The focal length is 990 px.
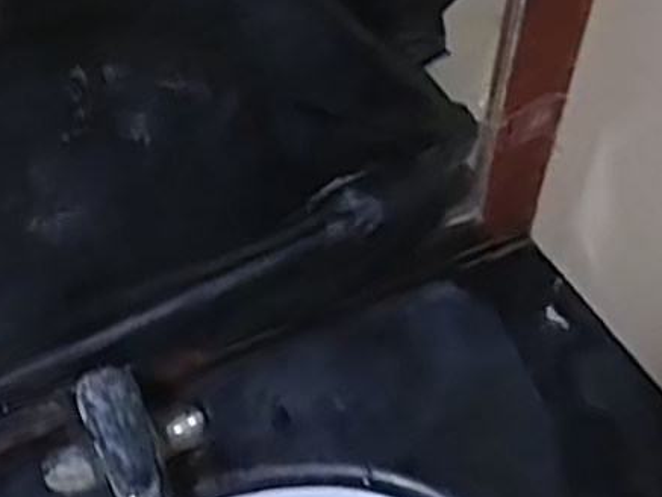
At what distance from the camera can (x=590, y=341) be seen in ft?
2.66

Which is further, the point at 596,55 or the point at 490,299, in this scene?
the point at 490,299

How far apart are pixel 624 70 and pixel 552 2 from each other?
8.2 centimetres

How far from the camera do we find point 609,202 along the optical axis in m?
0.78

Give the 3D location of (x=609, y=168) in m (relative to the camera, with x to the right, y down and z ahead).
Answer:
(0.203, -0.057, 0.767)

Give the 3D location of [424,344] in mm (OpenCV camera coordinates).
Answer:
(77, 81, 838)

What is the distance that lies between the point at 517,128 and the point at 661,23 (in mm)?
118

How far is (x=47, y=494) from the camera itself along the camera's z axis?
70.7 cm

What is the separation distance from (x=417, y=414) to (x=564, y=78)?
28.5cm

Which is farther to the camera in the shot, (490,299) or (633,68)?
(490,299)

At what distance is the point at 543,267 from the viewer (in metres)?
0.86

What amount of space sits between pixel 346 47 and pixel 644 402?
0.38 m

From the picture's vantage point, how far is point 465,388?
82.0 centimetres

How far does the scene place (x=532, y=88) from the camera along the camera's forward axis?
2.434 ft

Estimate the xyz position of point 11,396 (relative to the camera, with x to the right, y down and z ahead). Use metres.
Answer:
(-0.234, 0.108, 0.701)

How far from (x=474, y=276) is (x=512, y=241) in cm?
6.7

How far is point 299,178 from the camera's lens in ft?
2.29

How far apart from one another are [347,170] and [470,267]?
17.5 cm

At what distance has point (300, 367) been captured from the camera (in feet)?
2.79

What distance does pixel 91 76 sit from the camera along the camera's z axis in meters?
0.54
